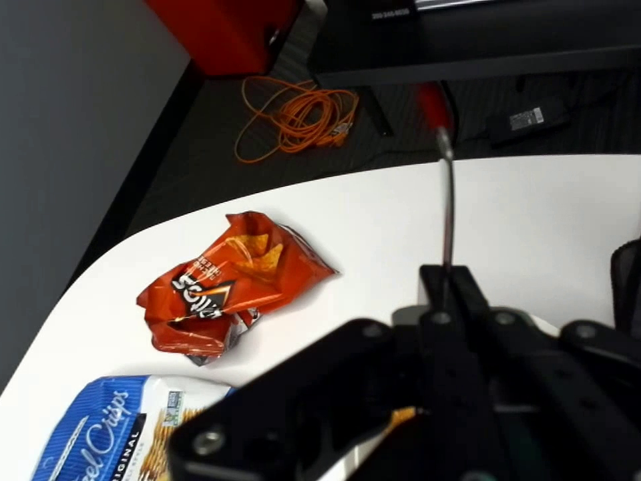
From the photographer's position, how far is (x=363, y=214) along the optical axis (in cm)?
42.0

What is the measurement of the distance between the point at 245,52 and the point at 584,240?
175.9 cm

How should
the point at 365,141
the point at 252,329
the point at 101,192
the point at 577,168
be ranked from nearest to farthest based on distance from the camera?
the point at 577,168 → the point at 252,329 → the point at 365,141 → the point at 101,192

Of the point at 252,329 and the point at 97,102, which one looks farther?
the point at 97,102

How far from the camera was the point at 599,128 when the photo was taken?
3.767ft

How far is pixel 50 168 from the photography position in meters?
1.632

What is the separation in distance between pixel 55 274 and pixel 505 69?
170.0 centimetres

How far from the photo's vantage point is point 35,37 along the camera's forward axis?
155.2cm

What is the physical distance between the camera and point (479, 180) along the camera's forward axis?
1.262 ft

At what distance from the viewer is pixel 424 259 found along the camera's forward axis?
37.4cm

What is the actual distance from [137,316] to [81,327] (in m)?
0.074

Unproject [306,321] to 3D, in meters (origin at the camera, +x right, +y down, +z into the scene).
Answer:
(-0.011, 0.065, 0.396)

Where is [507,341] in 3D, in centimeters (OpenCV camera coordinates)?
(4.5, 2.4, 11.5)

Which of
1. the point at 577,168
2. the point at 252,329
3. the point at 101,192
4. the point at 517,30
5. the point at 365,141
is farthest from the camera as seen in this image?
the point at 101,192

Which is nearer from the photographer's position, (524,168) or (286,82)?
(524,168)

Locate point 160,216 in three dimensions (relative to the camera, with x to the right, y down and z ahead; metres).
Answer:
(-0.577, -0.088, 1.822)

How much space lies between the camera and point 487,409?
0.086 m

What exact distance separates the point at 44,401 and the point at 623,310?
501mm

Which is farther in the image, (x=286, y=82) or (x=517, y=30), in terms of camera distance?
(x=286, y=82)

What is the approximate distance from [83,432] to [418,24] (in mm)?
402

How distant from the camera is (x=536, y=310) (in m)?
0.318

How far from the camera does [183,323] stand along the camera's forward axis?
1.249 feet

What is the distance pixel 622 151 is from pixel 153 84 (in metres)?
1.615
